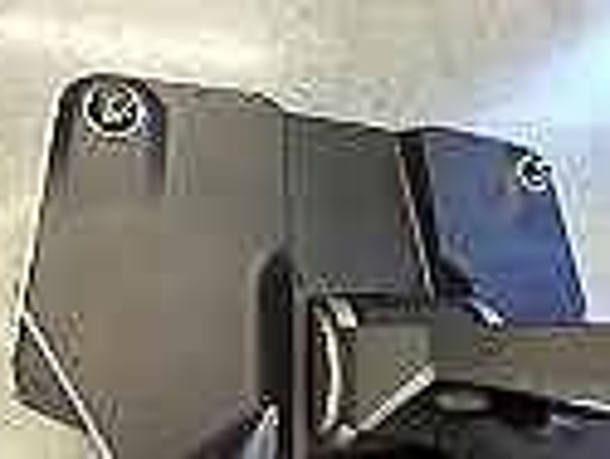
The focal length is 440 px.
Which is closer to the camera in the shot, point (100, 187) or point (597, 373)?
point (597, 373)

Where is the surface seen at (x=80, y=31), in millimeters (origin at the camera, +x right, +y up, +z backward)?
(-371, 329, -764)

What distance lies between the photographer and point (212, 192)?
1.497ft

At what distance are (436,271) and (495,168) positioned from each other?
0.190 meters

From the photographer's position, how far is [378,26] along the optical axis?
0.952 metres

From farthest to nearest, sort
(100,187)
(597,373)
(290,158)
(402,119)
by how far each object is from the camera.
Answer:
(402,119) > (290,158) > (100,187) > (597,373)

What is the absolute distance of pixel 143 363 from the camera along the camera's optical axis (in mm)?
397

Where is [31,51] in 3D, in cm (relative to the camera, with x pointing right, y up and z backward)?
(-43.1, 28.3, -73.4)

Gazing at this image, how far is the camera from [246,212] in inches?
18.05

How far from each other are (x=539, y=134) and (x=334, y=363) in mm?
955

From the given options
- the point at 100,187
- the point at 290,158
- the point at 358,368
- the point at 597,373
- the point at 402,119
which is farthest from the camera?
the point at 402,119

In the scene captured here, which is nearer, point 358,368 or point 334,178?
point 358,368

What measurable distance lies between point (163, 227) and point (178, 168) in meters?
0.063

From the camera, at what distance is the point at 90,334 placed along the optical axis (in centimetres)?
39.4

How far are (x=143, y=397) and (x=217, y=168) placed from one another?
226 millimetres

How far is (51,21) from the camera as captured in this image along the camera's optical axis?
751mm

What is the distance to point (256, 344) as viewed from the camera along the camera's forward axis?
1.369ft

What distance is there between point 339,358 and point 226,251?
157mm

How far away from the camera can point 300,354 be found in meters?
0.395

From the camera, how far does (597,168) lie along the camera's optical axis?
1101 mm

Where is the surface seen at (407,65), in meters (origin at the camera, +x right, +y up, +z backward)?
(0.226, 0.360, -0.960)

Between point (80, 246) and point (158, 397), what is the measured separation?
151mm

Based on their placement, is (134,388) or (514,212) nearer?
(134,388)
